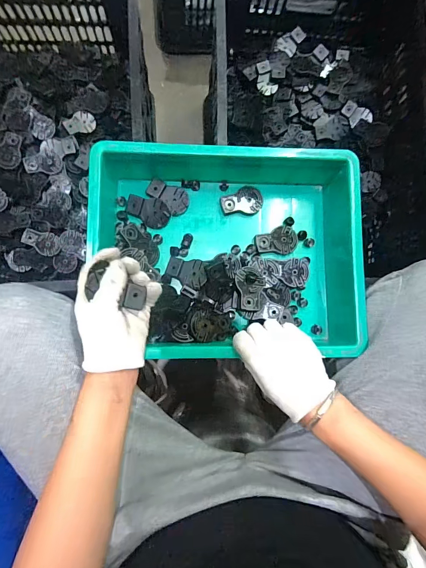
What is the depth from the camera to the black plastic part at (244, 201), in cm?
47.4
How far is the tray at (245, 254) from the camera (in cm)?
43.1
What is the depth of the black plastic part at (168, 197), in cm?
46.4
